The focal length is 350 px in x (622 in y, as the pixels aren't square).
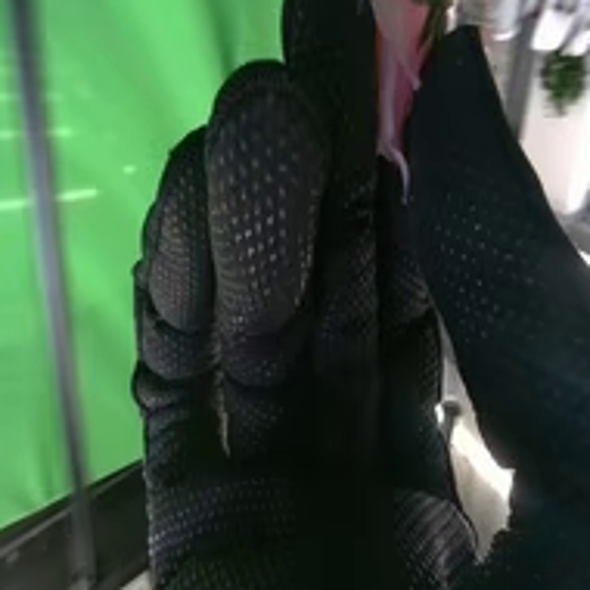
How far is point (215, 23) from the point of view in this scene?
44.90 inches

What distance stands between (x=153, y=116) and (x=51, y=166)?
0.282 m

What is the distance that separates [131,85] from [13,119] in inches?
11.19

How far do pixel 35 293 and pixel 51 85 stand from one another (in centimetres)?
31.8

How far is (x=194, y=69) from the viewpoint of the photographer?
112.2cm

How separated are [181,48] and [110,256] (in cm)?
42.0

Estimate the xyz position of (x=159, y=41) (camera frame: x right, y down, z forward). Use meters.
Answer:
(-0.402, -0.424, 1.037)

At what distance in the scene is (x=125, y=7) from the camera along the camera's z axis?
3.150 feet

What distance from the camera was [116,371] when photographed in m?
1.141

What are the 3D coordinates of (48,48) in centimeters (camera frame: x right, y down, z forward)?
(-61.3, -34.5, 86.5)

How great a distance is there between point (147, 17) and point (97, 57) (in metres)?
0.153

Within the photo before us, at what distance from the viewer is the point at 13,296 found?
3.031 ft

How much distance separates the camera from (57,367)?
1027 mm

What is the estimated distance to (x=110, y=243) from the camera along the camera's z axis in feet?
3.456

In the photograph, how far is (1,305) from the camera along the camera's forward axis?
2.988 ft

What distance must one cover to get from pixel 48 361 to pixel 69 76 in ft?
1.502

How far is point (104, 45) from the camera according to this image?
94.3 centimetres

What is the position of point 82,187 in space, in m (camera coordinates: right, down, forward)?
(-0.593, -0.168, 0.975)
